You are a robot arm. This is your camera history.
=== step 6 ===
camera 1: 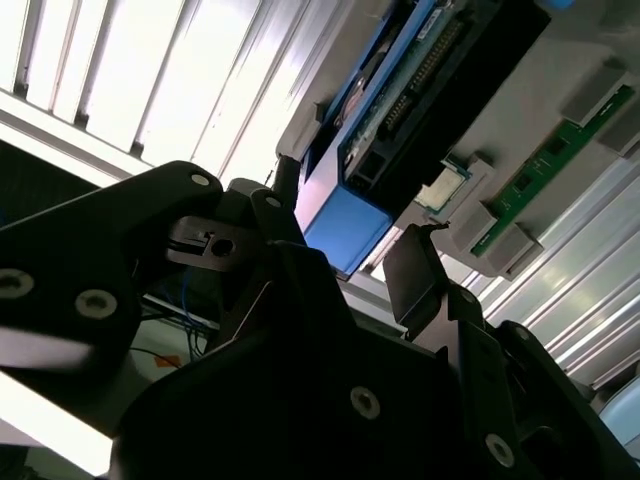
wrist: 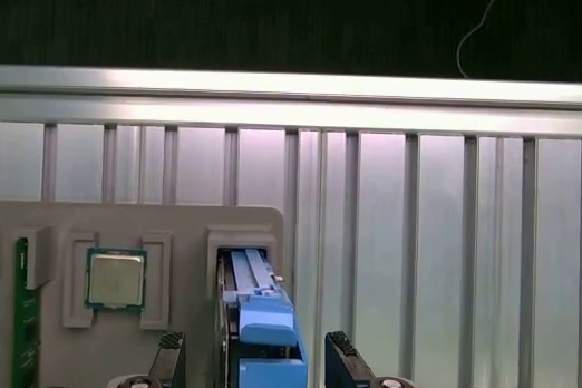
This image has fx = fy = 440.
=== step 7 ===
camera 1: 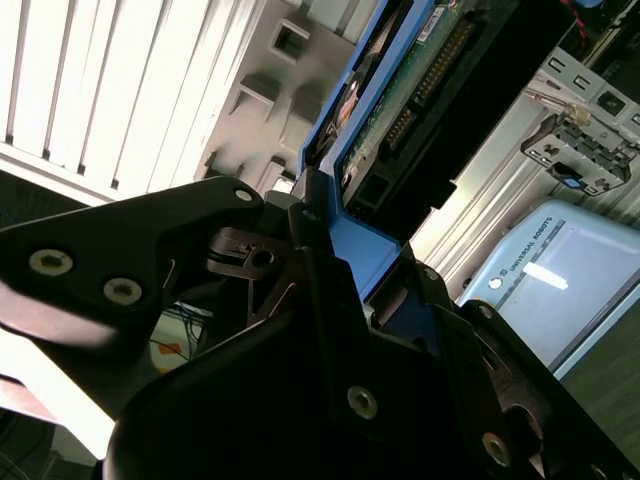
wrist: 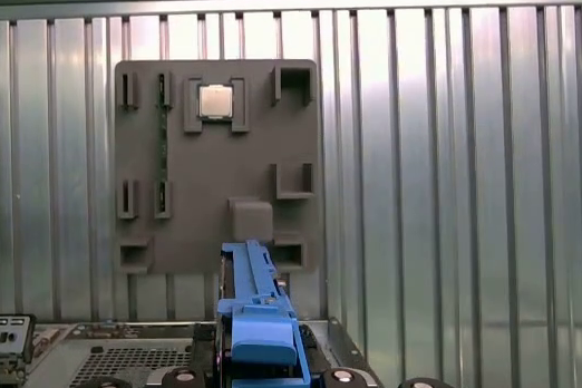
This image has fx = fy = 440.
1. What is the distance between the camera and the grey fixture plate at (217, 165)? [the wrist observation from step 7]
Depth: 44.8 centimeters.
